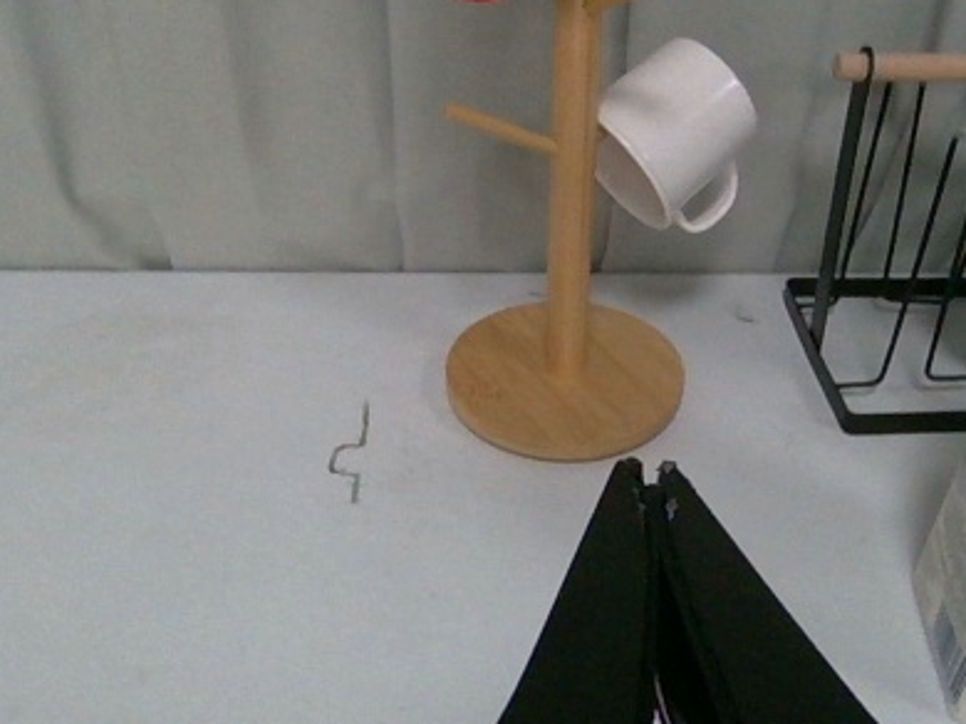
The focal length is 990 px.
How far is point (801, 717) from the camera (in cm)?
6.6
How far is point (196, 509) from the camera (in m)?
0.453
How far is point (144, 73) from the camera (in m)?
0.522
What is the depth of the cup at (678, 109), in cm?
48.2
